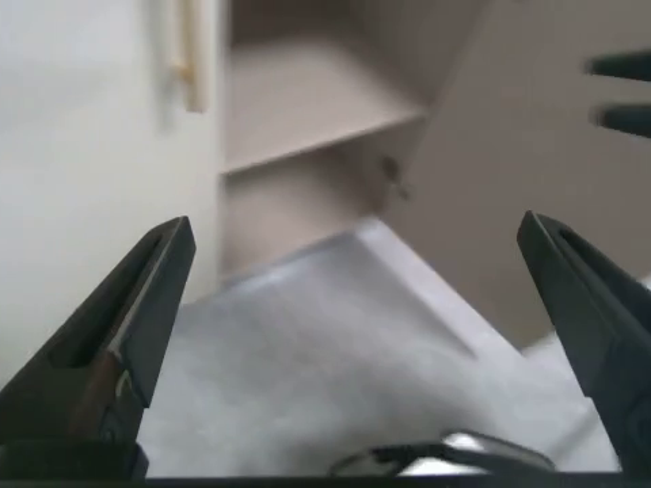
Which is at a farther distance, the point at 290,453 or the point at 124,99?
the point at 290,453

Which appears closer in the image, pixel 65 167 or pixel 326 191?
pixel 65 167

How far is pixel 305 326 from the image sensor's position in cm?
86.2

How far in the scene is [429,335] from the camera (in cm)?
91.7

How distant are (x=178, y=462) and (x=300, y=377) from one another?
0.801 feet

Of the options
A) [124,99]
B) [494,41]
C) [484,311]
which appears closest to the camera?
[124,99]

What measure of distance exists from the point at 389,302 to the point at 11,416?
0.89m

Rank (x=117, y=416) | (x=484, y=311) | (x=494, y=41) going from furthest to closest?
(x=484, y=311) → (x=494, y=41) → (x=117, y=416)

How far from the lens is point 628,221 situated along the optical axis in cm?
54.8

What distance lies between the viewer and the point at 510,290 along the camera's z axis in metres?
0.74

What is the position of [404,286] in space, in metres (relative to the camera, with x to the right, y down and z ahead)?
(0.171, 0.092, 0.956)

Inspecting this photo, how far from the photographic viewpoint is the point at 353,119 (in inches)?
25.78

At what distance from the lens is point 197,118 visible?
45.2 cm

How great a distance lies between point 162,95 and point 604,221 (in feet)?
1.80

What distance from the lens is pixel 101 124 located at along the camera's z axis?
0.39m

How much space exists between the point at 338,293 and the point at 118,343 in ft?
2.74

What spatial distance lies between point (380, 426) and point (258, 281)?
358 millimetres

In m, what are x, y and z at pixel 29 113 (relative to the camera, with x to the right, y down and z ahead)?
(-0.231, -0.102, 0.344)

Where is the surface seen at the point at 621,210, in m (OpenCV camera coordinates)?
(0.369, -0.041, 0.548)

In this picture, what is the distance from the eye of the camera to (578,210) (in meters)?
0.59

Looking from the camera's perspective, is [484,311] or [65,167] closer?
[65,167]

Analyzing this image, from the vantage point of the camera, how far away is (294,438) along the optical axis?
2.501 feet

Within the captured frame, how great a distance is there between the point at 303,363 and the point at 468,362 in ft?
1.14
